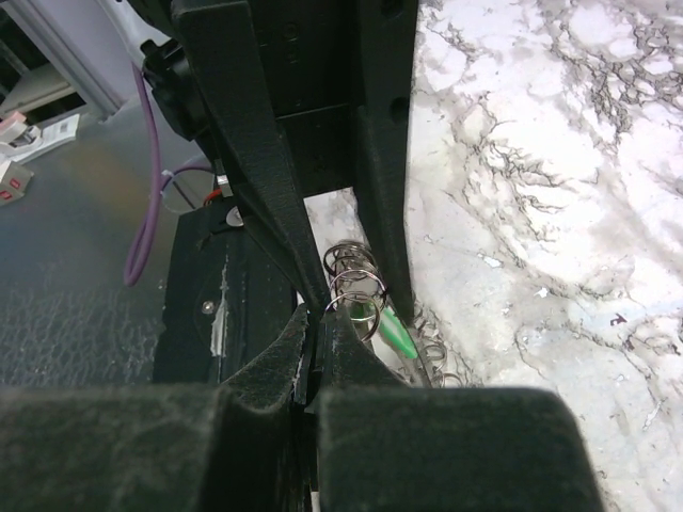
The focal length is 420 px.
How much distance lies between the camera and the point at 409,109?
0.145 meters

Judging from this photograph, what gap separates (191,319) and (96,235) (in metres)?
0.216

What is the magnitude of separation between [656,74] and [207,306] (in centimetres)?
44.8

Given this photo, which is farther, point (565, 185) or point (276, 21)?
point (565, 185)

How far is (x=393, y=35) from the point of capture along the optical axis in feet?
0.431

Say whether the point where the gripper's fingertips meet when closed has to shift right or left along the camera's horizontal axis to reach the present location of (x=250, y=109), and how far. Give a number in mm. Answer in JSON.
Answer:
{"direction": "left", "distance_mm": 24}

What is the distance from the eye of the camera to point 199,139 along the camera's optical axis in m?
0.410

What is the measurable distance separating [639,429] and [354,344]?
0.208 m

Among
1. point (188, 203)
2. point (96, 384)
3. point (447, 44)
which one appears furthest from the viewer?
point (447, 44)

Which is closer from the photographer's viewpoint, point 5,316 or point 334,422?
point 334,422

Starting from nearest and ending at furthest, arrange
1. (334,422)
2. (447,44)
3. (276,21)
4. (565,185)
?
(334,422), (276,21), (565,185), (447,44)

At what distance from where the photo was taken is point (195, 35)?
11.6 cm

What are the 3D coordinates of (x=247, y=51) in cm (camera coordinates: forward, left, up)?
(12.2, 2.9, 6.1)

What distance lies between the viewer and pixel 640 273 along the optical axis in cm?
27.0

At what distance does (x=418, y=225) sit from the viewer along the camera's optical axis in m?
0.349

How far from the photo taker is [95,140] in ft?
2.092

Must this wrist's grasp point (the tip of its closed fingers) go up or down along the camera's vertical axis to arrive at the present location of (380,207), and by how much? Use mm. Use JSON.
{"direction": "up", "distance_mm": 38}

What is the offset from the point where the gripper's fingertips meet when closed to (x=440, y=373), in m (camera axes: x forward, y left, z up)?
(0.122, -0.068, -0.055)

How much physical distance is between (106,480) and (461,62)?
52.1cm

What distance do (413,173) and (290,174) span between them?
0.264 meters

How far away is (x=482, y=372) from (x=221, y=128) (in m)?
0.215

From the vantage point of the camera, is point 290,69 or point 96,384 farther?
point 96,384

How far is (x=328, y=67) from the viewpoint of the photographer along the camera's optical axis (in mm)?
149

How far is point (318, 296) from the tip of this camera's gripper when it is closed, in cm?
0.7

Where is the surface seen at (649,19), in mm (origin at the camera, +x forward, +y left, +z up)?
(416, -306, 240)

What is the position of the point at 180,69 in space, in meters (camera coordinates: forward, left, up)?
(0.339, 0.134, 0.155)

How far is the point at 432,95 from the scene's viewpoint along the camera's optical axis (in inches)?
17.66
